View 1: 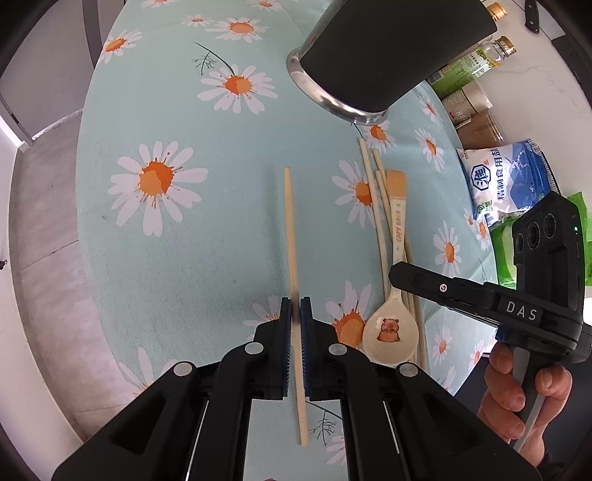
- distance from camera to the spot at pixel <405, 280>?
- 144 millimeters
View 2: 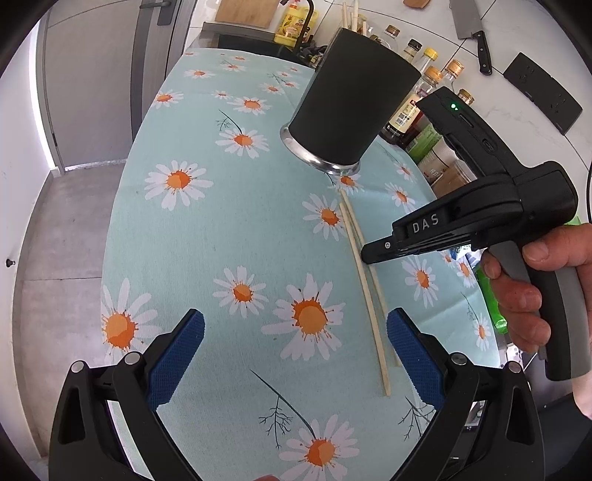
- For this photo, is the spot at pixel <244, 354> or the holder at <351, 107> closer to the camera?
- the spot at pixel <244, 354>
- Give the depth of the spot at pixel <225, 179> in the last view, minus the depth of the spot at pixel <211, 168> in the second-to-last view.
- 73 millimeters
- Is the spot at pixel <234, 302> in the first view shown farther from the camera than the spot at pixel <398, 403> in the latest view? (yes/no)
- no
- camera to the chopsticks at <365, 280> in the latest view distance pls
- 200 millimeters
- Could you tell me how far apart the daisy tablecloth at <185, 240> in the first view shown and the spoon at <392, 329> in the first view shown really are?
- 150 millimeters
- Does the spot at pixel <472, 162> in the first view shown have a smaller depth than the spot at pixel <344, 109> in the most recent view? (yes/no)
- no
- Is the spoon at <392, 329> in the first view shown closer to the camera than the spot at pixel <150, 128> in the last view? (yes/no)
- yes
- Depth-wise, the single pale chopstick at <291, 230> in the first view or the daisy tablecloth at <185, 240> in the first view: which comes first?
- the daisy tablecloth
